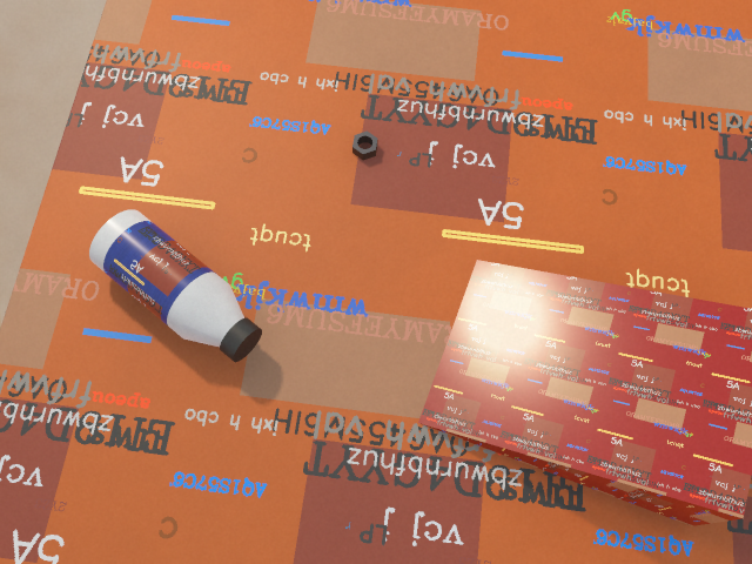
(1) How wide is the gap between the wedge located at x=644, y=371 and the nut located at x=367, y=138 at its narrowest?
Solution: approx. 4.8 in
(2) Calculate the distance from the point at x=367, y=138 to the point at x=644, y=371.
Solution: approx. 11.2 in
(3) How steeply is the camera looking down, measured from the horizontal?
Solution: approx. 69°
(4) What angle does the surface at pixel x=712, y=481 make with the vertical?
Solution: approx. 69°
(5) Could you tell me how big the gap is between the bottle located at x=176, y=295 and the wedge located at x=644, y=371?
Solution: approx. 5.1 in
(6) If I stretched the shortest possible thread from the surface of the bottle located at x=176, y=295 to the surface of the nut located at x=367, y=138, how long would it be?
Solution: approx. 6.1 in
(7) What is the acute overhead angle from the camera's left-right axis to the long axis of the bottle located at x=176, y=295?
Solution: approx. 39°
